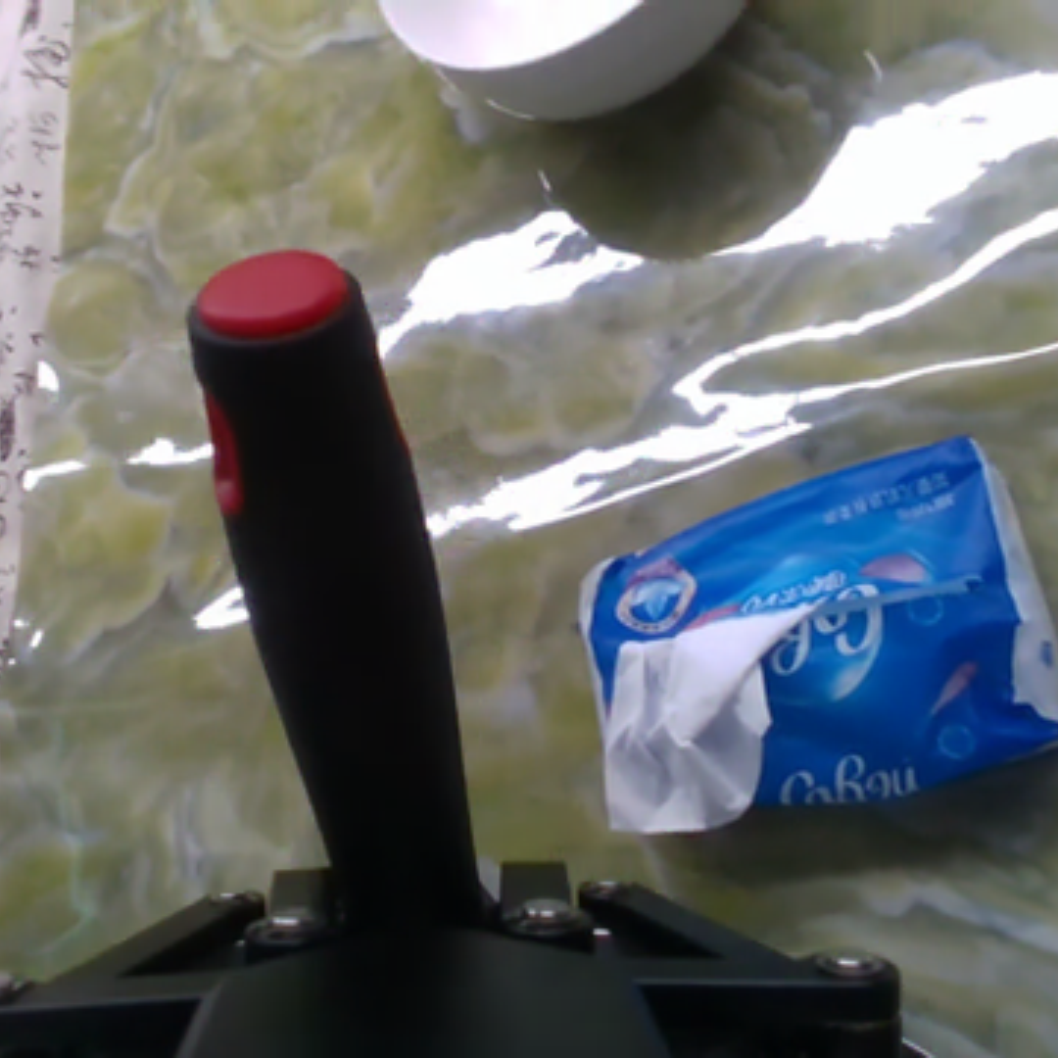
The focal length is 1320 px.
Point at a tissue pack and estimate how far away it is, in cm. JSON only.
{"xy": [827, 662], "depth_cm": 41.5}
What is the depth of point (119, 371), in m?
0.72
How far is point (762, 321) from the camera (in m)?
0.52
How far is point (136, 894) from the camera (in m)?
0.59
